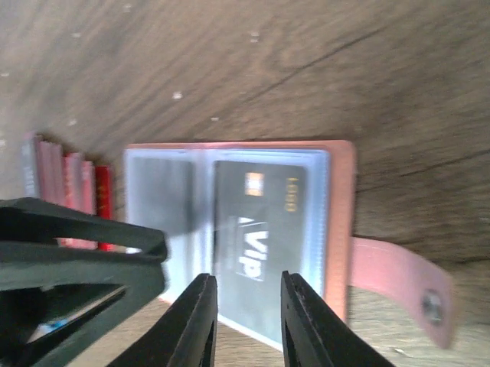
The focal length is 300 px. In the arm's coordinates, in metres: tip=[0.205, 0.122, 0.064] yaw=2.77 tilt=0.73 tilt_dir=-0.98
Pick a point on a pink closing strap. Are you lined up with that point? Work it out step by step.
Pink closing strap: pixel (385, 269)
Where the gripper would land, going straight down: (309, 257)
Gap right in the image: about 0.030 m
Gap up in the image: about -0.002 m
Image right, in the arm's axes = (cos(yaw), sin(yaw)) = (cos(2.77), sin(2.77)) = (-0.932, 0.363)
Image up, in the arm's axes = (-sin(yaw), cos(yaw)) = (-0.363, -0.932)
Move = gap right * image right + gap up * image up = 0.030 * (-0.932, 0.363) + (-0.002) * (-0.363, -0.932) = (-0.027, 0.013) m
Target = tip + move = (0.205, 0.122) + (-0.027, 0.013) = (0.178, 0.135) m
Distance to move = sqrt((-0.027)^2 + 0.013^2) = 0.030 m
Lined up (within 0.02 m)? 0.030 >= 0.02, so no
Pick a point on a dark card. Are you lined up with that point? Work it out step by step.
Dark card: pixel (259, 215)
Where the gripper would land, going straight down: (309, 257)
Gap right in the image: about -0.025 m
Gap up in the image: about 0.016 m
Image right, in the arm's axes = (cos(yaw), sin(yaw)) = (cos(2.77), sin(2.77)) = (-0.932, 0.363)
Image up, in the arm's axes = (-sin(yaw), cos(yaw)) = (-0.363, -0.932)
Move = gap right * image right + gap up * image up = -0.025 * (-0.932, 0.363) + 0.016 * (-0.363, -0.932) = (0.017, -0.024) m
Target = tip + move = (0.205, 0.122) + (0.017, -0.024) = (0.222, 0.098) m
Distance to move = sqrt(0.017^2 + (-0.024)^2) = 0.029 m
Lined up (within 0.02 m)? 0.029 >= 0.02, so no
